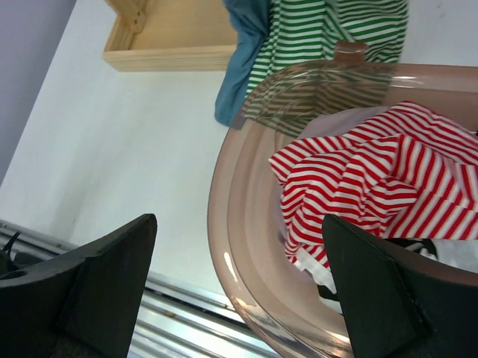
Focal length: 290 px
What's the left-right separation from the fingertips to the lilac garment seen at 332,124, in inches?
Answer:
right 4.8
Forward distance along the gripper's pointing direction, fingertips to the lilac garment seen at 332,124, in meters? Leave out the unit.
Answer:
0.224
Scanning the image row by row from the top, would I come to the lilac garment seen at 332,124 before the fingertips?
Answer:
yes
